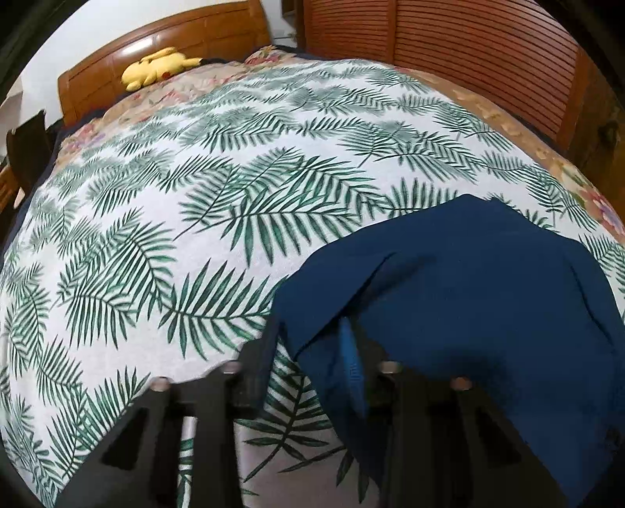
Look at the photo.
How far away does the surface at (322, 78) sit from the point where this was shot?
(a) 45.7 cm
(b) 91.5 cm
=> a
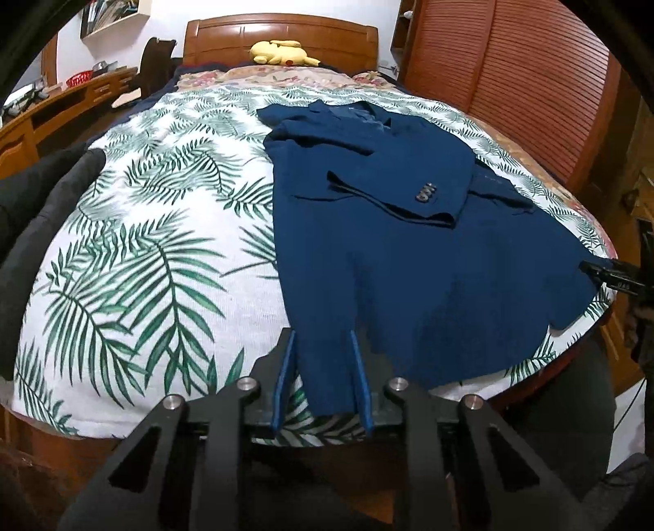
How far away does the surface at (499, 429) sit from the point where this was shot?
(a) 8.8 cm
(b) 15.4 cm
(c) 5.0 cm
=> c
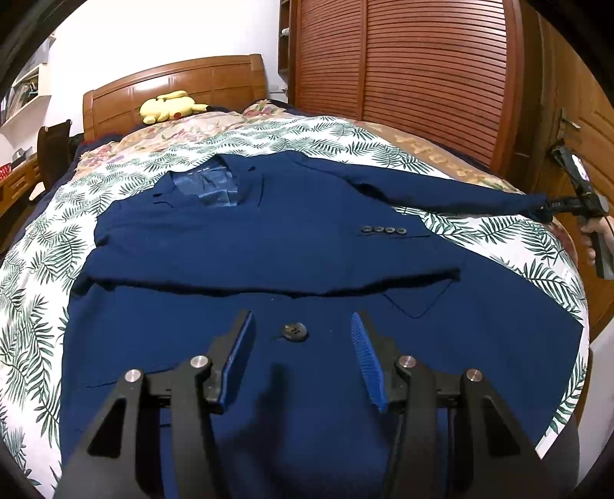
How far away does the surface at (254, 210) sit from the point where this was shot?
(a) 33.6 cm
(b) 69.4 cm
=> a
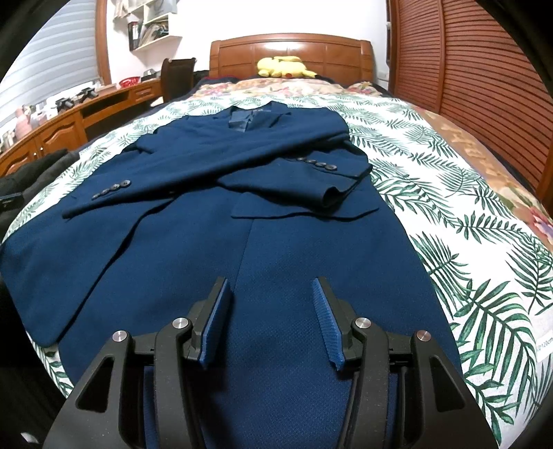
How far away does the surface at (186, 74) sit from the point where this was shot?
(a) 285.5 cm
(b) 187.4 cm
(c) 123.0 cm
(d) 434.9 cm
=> c
